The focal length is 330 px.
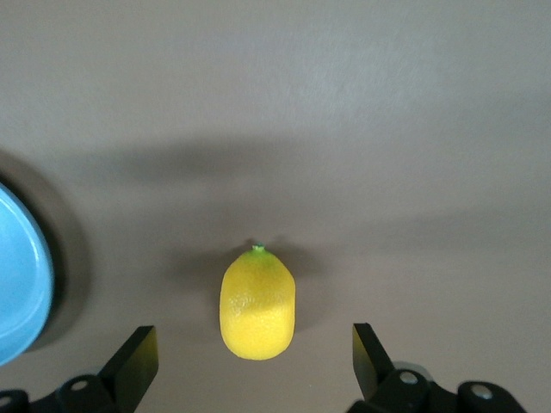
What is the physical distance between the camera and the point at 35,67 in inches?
9.63

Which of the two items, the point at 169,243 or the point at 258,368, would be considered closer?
the point at 169,243

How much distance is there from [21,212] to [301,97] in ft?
0.768

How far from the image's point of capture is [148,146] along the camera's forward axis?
0.260m

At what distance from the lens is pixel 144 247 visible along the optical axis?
0.283 metres

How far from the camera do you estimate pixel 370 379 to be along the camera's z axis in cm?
12.1

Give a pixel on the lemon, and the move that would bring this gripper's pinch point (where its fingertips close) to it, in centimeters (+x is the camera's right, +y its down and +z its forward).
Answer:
(257, 303), offset (-0.3, 0.8, 7.1)

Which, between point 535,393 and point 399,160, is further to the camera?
point 535,393

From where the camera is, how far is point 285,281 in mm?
250

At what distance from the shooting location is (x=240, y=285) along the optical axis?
0.242m

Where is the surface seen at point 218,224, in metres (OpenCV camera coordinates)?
(-0.049, 0.014, 0.277)

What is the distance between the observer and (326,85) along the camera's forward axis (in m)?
0.247

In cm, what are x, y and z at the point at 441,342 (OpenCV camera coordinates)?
(15.2, 12.5, 30.7)

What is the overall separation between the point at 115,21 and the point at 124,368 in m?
0.233

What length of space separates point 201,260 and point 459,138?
23.1 cm

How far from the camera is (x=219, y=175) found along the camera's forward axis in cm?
26.6

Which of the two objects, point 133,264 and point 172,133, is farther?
point 133,264
